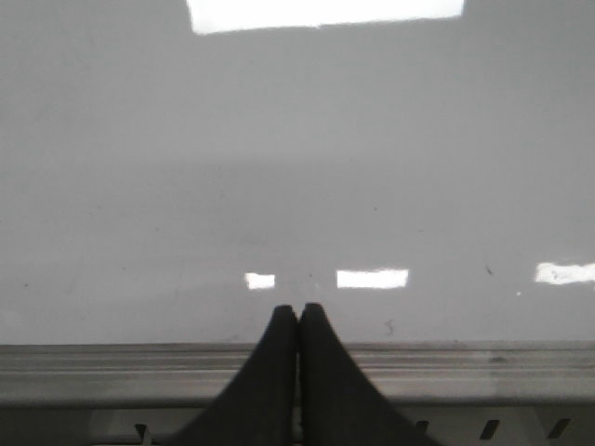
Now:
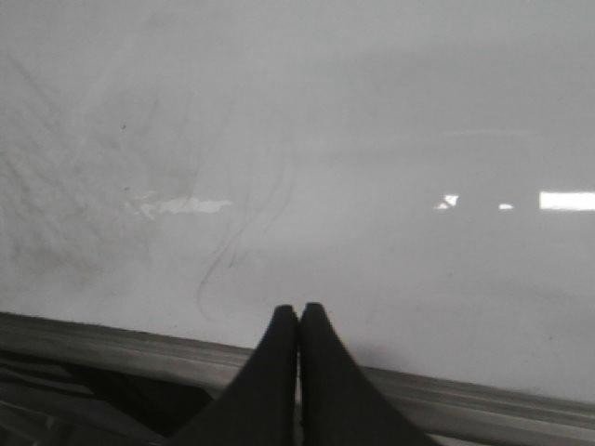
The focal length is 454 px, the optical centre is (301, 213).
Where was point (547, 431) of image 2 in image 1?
hidden
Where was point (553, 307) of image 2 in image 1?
[255, 253]
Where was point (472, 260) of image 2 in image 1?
[185, 214]
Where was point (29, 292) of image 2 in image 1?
out of view
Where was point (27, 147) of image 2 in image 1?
out of view
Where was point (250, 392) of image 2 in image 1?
on the gripper
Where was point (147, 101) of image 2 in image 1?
out of view
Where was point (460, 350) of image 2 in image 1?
[173, 308]
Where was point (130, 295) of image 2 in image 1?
out of view
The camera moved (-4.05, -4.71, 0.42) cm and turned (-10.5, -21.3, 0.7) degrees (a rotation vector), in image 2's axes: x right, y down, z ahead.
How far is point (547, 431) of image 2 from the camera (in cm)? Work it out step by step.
Match in image 1: hidden, so can't triangulate
Depth ≈ 15.6 cm
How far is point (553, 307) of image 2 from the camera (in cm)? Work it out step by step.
Match in image 1: (255, 253)
Lens distortion: small
Corrected for the turn = (255, 253) rotated by (10.5, 21.3, -0.7) degrees = (428, 168)
Parallax in y = 168 - 307 = -139 px
Pixels from centre = 168 - 213 = -45 px
Depth = (focal length * move down - pixels from centre * move ahead) / parallax = (454 * (-4.71) - (-45) * 0.42) / (-139) = (-2138.34 - (-18.9)) / (-139) = -2119.44 / (-139) = 15.2 cm
